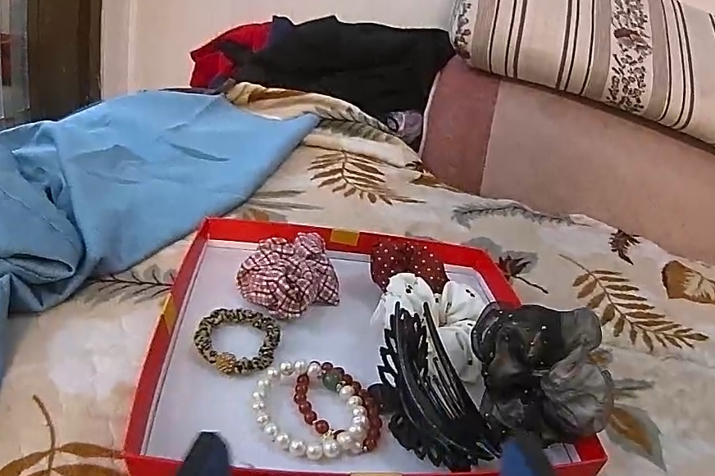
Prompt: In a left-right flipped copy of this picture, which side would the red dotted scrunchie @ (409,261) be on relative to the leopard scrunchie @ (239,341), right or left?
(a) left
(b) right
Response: a

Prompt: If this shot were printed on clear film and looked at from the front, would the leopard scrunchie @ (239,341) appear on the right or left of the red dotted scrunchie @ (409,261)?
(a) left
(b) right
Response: a

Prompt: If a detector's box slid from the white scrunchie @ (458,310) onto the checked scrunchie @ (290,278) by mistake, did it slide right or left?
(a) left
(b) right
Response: a

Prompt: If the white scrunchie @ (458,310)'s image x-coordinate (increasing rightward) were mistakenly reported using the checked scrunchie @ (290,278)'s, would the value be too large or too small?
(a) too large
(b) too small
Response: b

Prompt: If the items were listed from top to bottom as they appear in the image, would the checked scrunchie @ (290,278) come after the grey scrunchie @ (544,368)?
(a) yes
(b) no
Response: b

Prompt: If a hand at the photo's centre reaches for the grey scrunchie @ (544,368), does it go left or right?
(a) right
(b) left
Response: a

